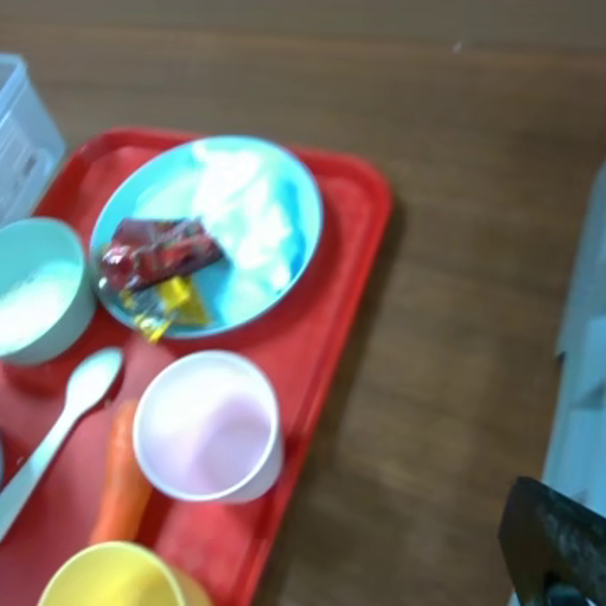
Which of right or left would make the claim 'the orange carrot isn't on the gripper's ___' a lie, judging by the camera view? Left
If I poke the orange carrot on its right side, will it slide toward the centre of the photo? No
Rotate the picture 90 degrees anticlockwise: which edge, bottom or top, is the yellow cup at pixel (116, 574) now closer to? Bottom
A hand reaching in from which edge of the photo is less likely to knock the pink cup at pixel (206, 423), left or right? Right
